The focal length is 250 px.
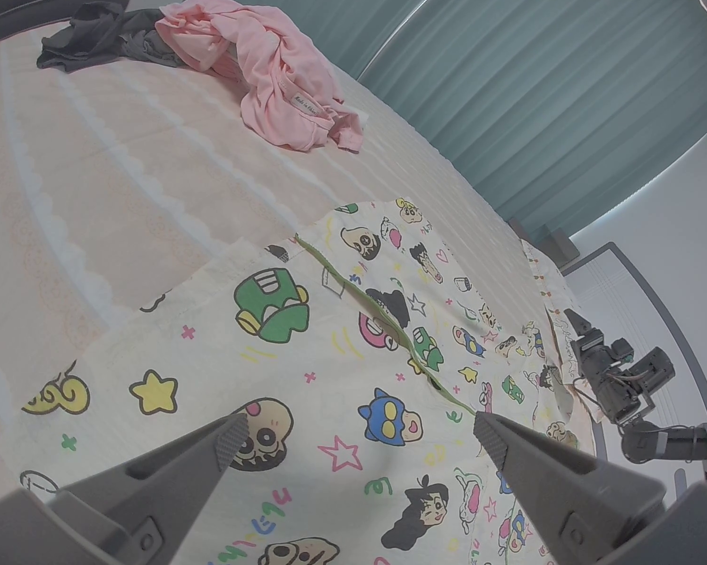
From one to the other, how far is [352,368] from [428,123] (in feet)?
4.919

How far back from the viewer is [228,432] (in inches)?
3.04

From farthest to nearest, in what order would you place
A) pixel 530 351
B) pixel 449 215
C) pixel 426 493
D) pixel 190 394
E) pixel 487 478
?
pixel 449 215 > pixel 530 351 > pixel 487 478 > pixel 426 493 > pixel 190 394

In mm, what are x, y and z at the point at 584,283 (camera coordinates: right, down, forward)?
(1210, -12, 980)

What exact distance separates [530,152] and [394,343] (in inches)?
61.90

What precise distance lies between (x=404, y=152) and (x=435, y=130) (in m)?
0.869

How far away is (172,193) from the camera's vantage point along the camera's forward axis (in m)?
0.157

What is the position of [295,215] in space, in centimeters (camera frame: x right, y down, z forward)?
(-5.4, -6.2, 22.0)

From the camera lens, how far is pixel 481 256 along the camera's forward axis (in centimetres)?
51.4

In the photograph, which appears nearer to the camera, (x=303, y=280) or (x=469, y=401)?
(x=303, y=280)

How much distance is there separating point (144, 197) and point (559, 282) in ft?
3.749

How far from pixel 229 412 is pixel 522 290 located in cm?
75.1

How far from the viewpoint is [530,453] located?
0.051 meters

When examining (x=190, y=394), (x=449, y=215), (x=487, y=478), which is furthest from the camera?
(x=449, y=215)

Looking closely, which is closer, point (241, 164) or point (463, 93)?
point (241, 164)

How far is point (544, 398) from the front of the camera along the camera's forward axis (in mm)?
331

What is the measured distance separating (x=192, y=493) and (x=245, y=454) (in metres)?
0.051

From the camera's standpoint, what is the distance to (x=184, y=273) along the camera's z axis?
0.441 ft

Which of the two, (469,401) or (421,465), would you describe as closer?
(421,465)

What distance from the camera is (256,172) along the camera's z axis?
0.744 ft

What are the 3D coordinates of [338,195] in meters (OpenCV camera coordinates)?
(-0.018, -0.104, 0.285)

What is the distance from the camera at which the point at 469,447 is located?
0.612 feet

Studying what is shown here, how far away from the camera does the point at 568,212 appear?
1236mm
